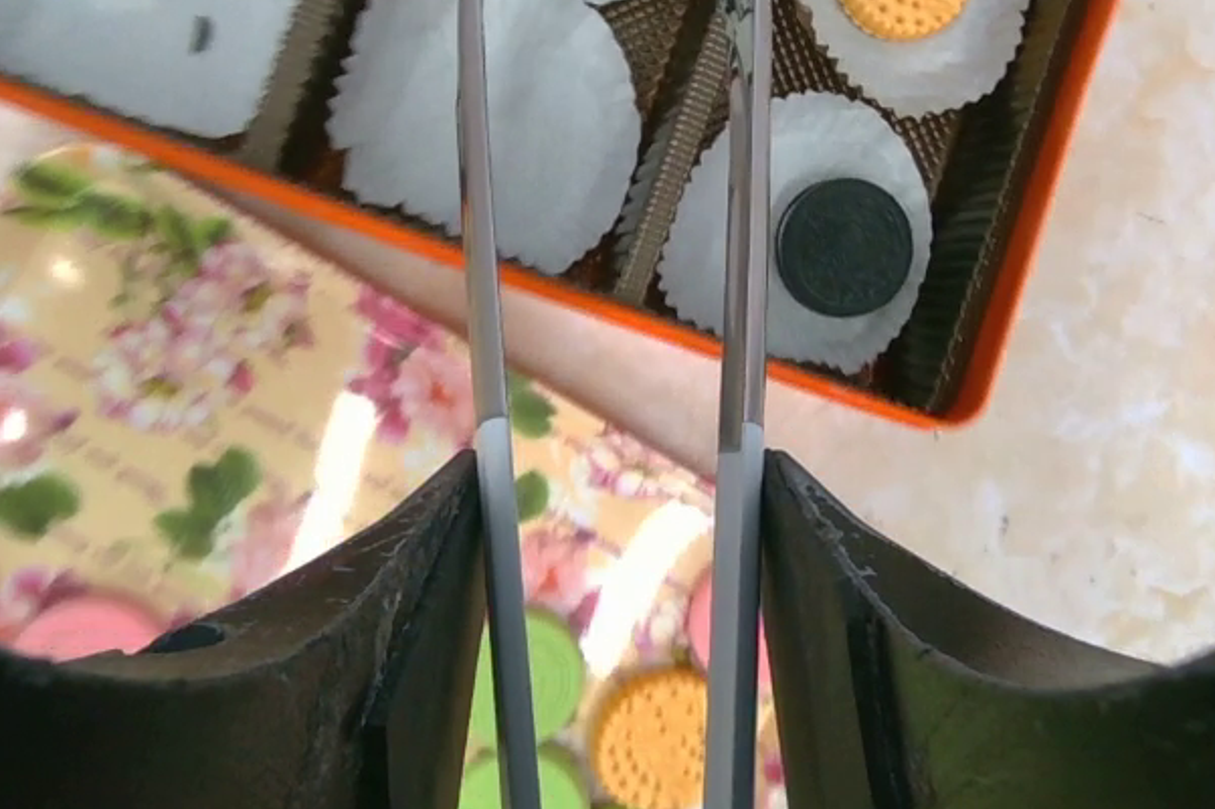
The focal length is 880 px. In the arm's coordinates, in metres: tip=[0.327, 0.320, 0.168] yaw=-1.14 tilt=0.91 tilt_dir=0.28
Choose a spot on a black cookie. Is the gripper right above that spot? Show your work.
Black cookie: pixel (844, 229)
Going straight down, the gripper lands at: (557, 421)
Offset right in the image: about 0.093 m
Offset up in the image: about 0.064 m
Image right, in the arm's axes = (cos(yaw), sin(yaw)) = (cos(-1.14), sin(-1.14)) = (0.418, -0.909)
Image up, in the arm's axes = (-sin(yaw), cos(yaw)) = (0.909, 0.418)
Move = offset right * image right + offset up * image up = 0.093 * (0.418, -0.909) + 0.064 * (0.909, 0.418) = (0.097, -0.058) m
Goal = tip + move = (0.327, 0.320) + (0.097, -0.058) = (0.424, 0.262) m
Length of the move = sqrt(0.097^2 + (-0.058)^2) = 0.113 m
Lined up (within 0.02 m)? 0.113 >= 0.02, so no
